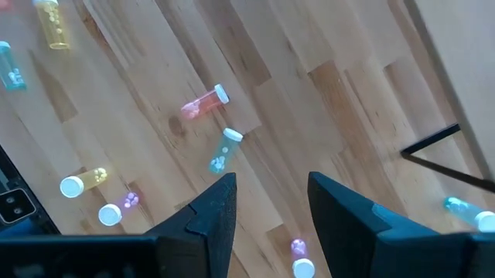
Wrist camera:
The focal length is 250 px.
Q1. If the yellow-orange bottle at x=54, y=15 and the pink bottle at x=215, y=97 were swept rightward together in the camera's view, which of the yellow-orange bottle at x=54, y=15 or the pink bottle at x=215, y=97 would be at the back, liable to be bumped from behind?
A1. the yellow-orange bottle

Q2. Relative to the white cap at x=109, y=213, is steering to the right a move toward or away from it?
A2. away from

Q3. To widen the gap between the white cap at x=109, y=213 and the pink bottle at x=215, y=97 by moving only the white cap at x=109, y=213, should it be shoved left or right in the image?
A3. left

Q4. Treating the image as a 2D array with row 0 at the bottom, is the yellow-orange bottle at x=54, y=15 in a higher-numbered row than the pink bottle at x=215, y=97?
A4. yes

Q5. If the photo is rotated 90 degrees clockwise, which ends up farther right: the yellow-orange bottle at x=54, y=15 or the white cap at x=109, y=213?
A5. the yellow-orange bottle

Q6. Quick one, camera's view: which side of the yellow-orange bottle at x=54, y=15 is farther from the gripper, left or right?
A6. left

